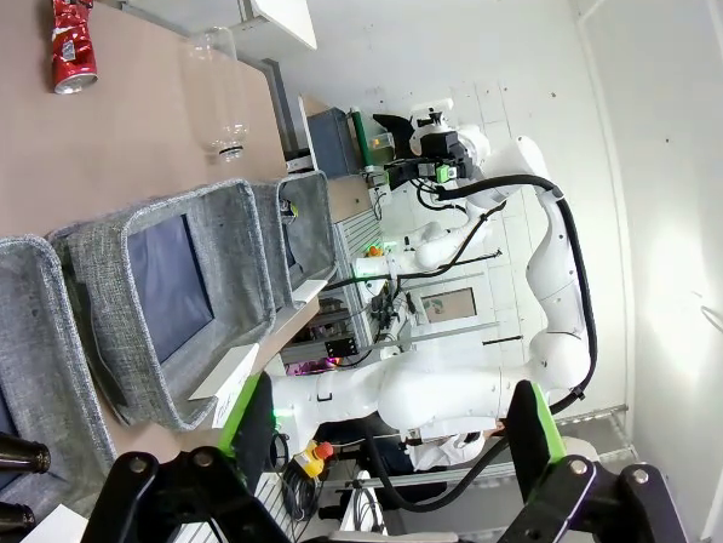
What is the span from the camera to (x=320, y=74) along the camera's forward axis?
10.009 feet

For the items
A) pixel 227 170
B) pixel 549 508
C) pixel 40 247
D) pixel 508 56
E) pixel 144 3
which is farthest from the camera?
pixel 508 56

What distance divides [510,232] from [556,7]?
165.0 centimetres

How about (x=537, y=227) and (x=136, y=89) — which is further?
(x=537, y=227)

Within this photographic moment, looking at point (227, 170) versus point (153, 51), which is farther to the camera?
point (227, 170)

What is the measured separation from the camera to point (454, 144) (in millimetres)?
749

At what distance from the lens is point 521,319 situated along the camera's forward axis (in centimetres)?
287.8

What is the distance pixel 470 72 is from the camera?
107.95 inches

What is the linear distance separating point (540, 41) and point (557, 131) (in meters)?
0.646

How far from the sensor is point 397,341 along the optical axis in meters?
2.011

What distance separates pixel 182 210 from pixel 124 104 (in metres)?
0.172

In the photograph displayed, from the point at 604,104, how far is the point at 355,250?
1959 mm

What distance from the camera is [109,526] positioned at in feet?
0.236

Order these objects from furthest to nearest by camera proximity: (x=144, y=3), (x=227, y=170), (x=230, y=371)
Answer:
(x=144, y=3)
(x=227, y=170)
(x=230, y=371)

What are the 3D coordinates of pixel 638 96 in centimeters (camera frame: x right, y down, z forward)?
(158.2, -101.1, 202.3)

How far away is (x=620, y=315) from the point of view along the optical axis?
2758 millimetres

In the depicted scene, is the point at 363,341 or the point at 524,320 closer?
the point at 363,341

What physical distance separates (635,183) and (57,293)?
9.423ft

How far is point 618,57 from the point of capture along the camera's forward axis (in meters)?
2.104

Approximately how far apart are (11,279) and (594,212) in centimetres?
307.9

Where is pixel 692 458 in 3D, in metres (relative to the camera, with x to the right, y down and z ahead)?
(1.934, 1.080, 1.873)

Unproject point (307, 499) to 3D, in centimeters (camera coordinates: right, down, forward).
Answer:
(-13.9, 58.0, 100.9)

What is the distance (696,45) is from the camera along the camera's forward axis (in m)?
1.358
